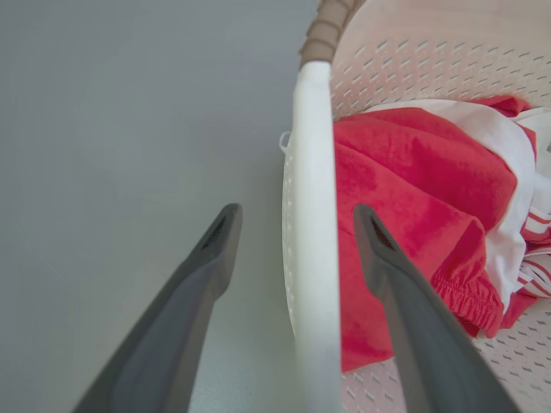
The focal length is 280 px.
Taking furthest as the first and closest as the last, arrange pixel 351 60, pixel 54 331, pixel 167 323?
pixel 54 331
pixel 351 60
pixel 167 323

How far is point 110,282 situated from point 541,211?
1.017 feet

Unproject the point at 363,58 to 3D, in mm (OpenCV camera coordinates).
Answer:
(47, -79, 145)

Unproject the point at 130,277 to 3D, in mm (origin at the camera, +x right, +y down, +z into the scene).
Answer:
(-107, 53, 214)

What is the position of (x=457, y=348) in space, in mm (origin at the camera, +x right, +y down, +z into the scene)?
(38, 30, 56)

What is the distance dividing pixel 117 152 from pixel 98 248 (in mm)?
73

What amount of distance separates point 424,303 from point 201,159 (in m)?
0.189

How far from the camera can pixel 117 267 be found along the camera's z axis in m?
0.214

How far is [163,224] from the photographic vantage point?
21.9 cm

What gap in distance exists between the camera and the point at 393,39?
0.139 metres

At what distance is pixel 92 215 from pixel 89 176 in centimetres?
3.0

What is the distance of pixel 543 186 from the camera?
18.0 cm

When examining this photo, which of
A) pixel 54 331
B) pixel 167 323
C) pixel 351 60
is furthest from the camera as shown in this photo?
pixel 54 331

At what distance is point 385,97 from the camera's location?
0.181 meters

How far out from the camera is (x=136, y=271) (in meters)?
0.215

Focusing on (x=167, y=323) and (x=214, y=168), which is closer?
(x=167, y=323)

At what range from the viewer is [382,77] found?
0.164 meters

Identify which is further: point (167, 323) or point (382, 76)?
point (382, 76)

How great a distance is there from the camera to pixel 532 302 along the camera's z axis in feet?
0.640

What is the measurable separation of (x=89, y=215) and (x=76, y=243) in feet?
0.071

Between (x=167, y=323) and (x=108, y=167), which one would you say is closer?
(x=167, y=323)

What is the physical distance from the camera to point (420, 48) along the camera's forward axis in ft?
0.485

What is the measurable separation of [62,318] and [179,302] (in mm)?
200
